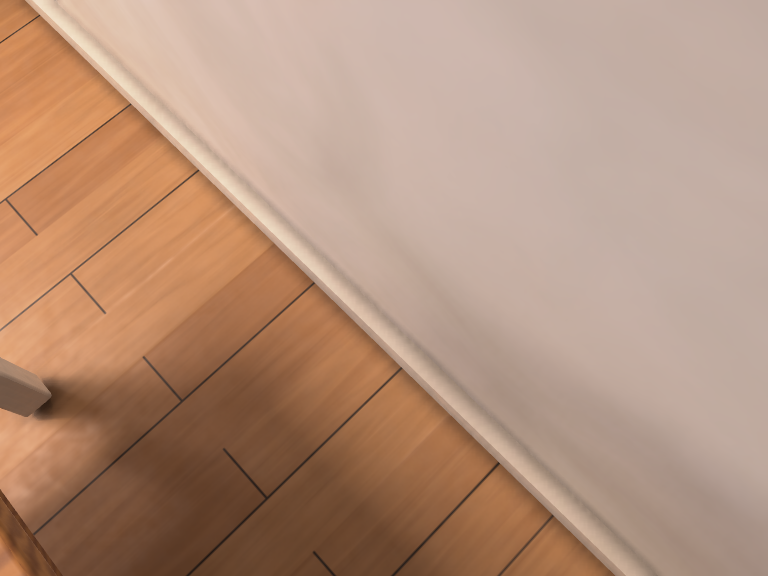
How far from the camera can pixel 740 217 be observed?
434 millimetres

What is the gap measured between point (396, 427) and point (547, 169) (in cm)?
95.8

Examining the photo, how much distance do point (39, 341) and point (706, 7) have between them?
5.041 ft

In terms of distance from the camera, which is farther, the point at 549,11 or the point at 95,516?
the point at 95,516

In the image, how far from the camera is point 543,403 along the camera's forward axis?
1.029 metres

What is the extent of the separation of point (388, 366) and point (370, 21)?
95.9cm

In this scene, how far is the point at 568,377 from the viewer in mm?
870

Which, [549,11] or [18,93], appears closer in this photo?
[549,11]

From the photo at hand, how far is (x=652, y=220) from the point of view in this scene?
1.658 ft

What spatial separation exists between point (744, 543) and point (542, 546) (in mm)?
573

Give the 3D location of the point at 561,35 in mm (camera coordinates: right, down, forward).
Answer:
(113, -161, 441)

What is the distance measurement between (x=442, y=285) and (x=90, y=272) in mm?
971

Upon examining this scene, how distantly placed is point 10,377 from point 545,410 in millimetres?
996

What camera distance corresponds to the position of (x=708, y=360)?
0.584 meters

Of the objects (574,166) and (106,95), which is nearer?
(574,166)

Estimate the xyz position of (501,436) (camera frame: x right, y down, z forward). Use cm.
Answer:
(22.7, 28.7, 133.9)

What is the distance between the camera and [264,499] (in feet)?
4.577

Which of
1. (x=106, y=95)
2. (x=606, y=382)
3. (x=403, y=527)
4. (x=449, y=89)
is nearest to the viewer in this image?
(x=449, y=89)

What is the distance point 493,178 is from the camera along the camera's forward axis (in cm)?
64.7

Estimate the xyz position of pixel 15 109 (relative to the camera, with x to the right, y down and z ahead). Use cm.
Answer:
(-94.7, -45.8, 177.9)

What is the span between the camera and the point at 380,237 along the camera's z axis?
3.493ft

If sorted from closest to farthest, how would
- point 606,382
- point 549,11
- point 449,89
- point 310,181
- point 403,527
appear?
point 549,11
point 449,89
point 606,382
point 310,181
point 403,527

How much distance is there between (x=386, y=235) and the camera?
1034 millimetres
